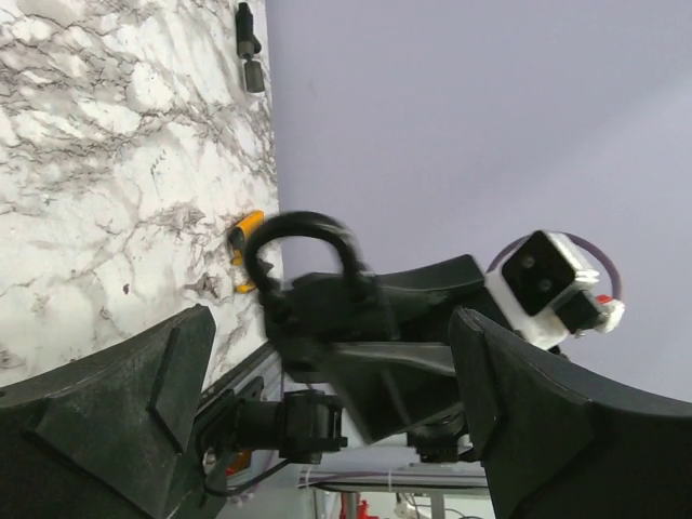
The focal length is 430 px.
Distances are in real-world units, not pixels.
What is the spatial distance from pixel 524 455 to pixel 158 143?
0.445m

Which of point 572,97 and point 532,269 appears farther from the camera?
point 572,97

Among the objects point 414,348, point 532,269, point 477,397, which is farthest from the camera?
point 532,269

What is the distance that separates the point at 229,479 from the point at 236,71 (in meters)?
0.577

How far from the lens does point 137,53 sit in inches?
15.84

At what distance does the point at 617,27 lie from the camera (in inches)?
28.19

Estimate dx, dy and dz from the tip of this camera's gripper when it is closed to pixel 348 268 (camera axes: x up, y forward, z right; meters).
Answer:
(0.017, 0.007, 0.006)

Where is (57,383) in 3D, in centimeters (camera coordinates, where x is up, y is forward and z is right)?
(-2.3, 8.2, -5.7)

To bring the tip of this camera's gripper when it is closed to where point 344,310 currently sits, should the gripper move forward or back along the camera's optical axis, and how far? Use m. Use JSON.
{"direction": "forward", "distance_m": 0.025}

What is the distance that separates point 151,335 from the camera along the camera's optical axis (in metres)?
0.113

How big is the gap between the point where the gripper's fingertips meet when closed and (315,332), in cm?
2.6

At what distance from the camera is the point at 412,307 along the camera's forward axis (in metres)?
0.238

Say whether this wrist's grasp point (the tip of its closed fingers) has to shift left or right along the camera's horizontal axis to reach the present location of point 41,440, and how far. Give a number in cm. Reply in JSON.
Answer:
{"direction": "left", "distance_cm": 4.3}

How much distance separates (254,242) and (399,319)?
119mm

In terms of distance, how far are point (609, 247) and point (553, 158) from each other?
18.8cm

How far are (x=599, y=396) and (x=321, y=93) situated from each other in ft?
2.690

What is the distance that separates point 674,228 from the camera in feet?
2.399

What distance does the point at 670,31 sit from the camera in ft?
2.309

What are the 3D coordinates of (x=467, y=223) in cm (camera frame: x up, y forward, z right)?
(7.7, 78.9, 21.9)

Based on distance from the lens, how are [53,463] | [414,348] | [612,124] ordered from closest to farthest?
1. [53,463]
2. [414,348]
3. [612,124]

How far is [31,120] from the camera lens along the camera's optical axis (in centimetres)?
28.6

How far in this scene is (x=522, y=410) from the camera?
89 mm

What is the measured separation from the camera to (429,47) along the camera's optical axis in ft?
2.527

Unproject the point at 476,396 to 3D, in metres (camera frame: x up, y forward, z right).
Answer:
(-0.038, 0.121, 0.036)

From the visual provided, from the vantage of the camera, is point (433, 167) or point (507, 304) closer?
point (507, 304)

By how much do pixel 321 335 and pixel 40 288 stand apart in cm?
23.2

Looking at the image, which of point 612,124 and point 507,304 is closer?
point 507,304
